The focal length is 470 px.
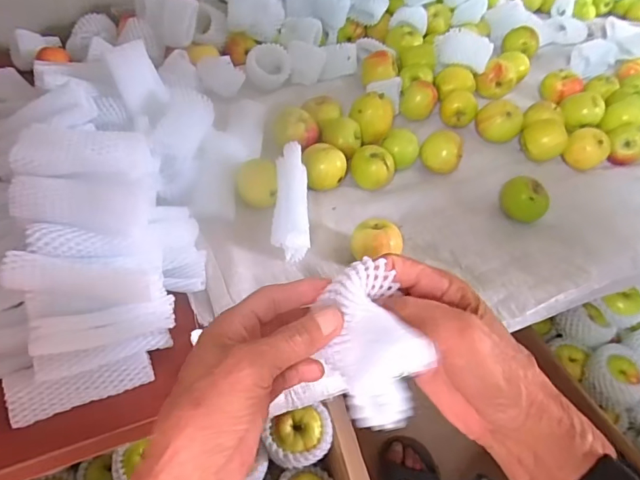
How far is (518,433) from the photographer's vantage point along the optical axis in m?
0.284

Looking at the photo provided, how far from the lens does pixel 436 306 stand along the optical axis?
0.960 feet

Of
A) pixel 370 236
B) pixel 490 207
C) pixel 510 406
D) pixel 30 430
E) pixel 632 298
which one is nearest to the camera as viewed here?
pixel 510 406

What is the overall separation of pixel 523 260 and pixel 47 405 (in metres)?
0.548

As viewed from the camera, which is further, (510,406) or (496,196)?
(496,196)

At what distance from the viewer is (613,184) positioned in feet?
2.427

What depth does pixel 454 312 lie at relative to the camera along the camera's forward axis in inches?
11.28

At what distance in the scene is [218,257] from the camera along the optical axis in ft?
1.769

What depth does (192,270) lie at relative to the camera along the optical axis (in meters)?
0.510

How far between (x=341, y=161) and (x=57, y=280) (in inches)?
15.07

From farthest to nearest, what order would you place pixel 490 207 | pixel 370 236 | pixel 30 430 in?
pixel 490 207 > pixel 370 236 > pixel 30 430

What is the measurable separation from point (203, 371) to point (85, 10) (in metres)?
0.847

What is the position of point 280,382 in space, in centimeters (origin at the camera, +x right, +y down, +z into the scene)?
(-3.0, 10.5, 34.5)

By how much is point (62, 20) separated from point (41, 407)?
743 millimetres

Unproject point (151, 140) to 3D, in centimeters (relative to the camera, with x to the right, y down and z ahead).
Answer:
(-20.7, -12.2, 56.4)

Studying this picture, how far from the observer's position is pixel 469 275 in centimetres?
57.8

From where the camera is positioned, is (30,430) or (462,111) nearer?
(30,430)

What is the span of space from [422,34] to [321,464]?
0.782m

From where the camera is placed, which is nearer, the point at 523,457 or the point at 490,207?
the point at 523,457

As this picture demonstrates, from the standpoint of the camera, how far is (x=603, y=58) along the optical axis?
92.6 centimetres

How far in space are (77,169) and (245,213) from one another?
0.199 m

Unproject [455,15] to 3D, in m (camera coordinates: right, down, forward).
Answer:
(0.265, -0.440, 0.939)

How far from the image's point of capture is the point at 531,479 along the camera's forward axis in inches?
11.45
